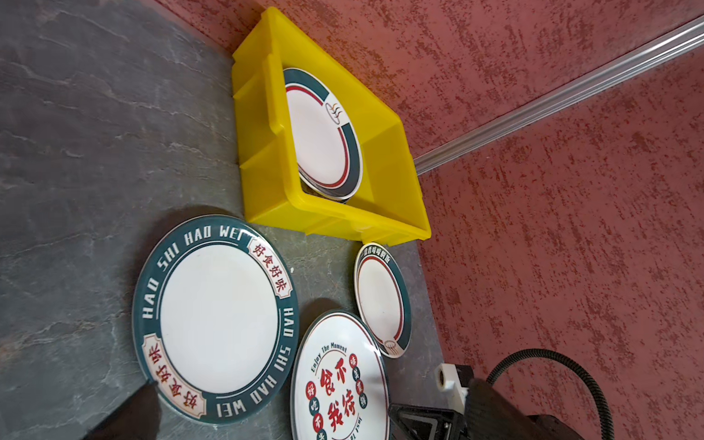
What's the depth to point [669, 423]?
That's 0.592 m.

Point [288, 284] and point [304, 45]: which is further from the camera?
That would be point [304, 45].

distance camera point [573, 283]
I'd say 0.693 m.

